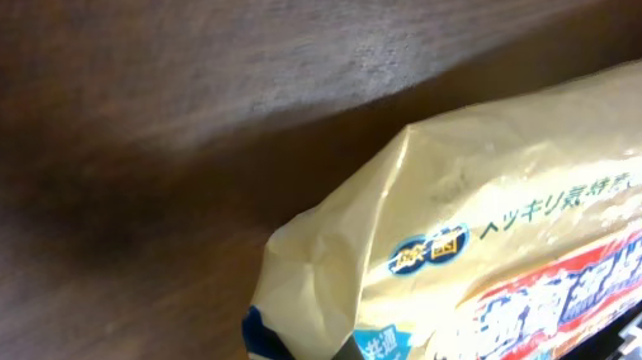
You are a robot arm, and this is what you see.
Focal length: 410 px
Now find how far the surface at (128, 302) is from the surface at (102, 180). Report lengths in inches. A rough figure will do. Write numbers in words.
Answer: One inch
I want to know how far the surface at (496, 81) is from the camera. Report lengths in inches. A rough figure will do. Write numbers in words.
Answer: Four inches
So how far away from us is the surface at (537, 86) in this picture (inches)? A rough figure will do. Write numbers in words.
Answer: Five inches
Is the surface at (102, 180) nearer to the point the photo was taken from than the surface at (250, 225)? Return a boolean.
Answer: True
